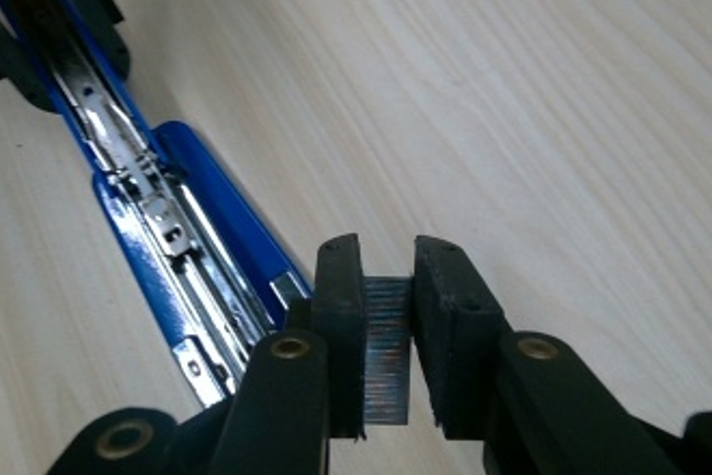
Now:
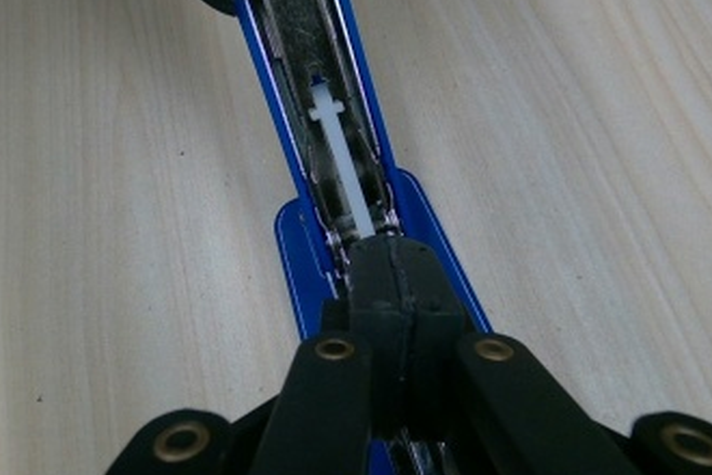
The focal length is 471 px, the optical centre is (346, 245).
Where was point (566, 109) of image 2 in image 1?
[303, 48]
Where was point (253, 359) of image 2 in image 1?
[100, 282]
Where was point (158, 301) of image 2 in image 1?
[23, 258]
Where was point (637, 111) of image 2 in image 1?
[355, 39]
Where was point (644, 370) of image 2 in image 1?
[371, 224]
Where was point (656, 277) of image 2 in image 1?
[376, 158]
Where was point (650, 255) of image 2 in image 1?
[370, 144]
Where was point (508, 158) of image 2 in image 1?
[264, 95]
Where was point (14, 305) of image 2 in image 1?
out of view
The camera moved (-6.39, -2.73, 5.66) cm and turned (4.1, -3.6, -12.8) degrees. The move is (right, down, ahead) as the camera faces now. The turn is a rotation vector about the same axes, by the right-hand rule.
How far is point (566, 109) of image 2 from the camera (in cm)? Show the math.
Match in image 1: (303, 48)
Lens distortion: small
With the camera's turn undone = (303, 48) rotated by (-4.1, 3.6, 12.8) degrees = (373, 85)
Shift in x = 373 − 566 = -193 px
Pixels from centre = 373 − 346 = 27 px
Depth = (focal length × move right − pixels from centre × move ahead) ÷ shift = (471 × (-6.39) − 27 × 5.66) ÷ (-193) = (-3009.69 − 152.82) ÷ (-193) = -3162.51 ÷ (-193) = 16.4 cm
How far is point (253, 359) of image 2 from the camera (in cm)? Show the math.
Match in image 1: (100, 282)
Lens distortion: small
With the camera's turn undone = (100, 282) rotated by (-4.1, 3.6, 12.8) degrees = (130, 263)
Shift in x = 130 − 253 = -123 px
Pixels from centre = 130 − 346 = -216 px
Depth = (focal length × move right − pixels from centre × move ahead) ÷ shift = (471 × (-6.39) − (-216) × 5.66) ÷ (-123) = (-3009.69 − (-1222.56)) ÷ (-123) = -1787.13 ÷ (-123) = 14.5 cm
